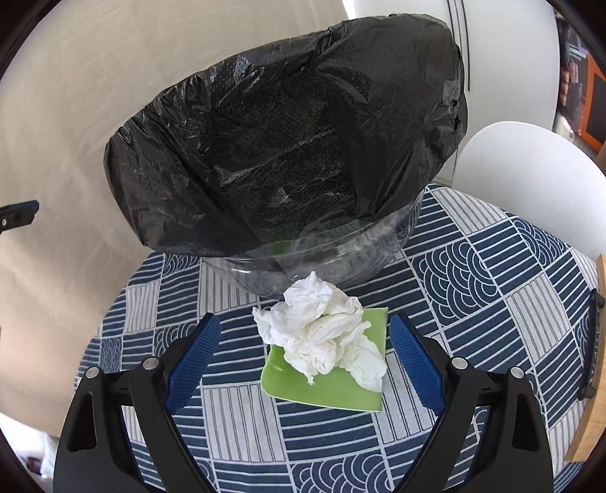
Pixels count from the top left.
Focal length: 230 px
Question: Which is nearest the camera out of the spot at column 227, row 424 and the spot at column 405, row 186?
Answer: Of the spot at column 405, row 186 and the spot at column 227, row 424, the one nearer the lens is the spot at column 405, row 186.

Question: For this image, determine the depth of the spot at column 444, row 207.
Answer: Measured from the camera, the spot at column 444, row 207 is 225 mm away.

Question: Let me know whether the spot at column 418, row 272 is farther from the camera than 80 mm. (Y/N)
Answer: Y

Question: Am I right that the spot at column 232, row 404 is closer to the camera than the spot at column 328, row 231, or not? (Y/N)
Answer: N

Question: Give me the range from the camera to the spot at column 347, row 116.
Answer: Seen from the camera, the spot at column 347, row 116 lies at a depth of 65 mm.

